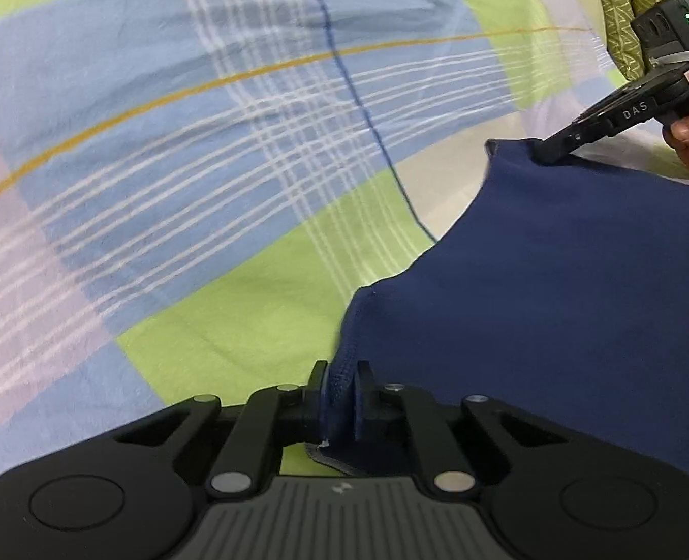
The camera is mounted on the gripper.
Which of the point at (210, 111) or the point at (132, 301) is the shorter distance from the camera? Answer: The point at (132, 301)
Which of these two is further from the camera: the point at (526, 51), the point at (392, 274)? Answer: The point at (526, 51)
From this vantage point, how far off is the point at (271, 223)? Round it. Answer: 19 centimeters
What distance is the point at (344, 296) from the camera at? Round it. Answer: 18 centimeters
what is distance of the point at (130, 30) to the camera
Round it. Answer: 13 centimeters
